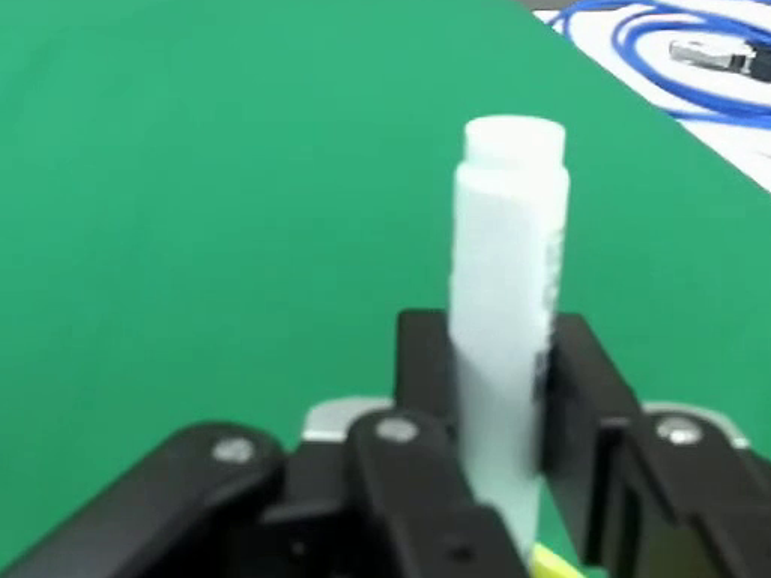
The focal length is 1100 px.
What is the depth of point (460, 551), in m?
0.098
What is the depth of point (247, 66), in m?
0.641
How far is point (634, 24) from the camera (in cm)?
86.5
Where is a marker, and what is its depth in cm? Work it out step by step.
Position in the image: (507, 269)
Edge pixels: (448, 332), (550, 341)
Span in pixels = sqrt((550 - 448)^2 + (341 - 332)^2) = 102 px
Real span: about 1.4 cm
Distance from the camera = focal length * real span / span in pixels = 1100 * 1.4 / 102 = 15.1 cm
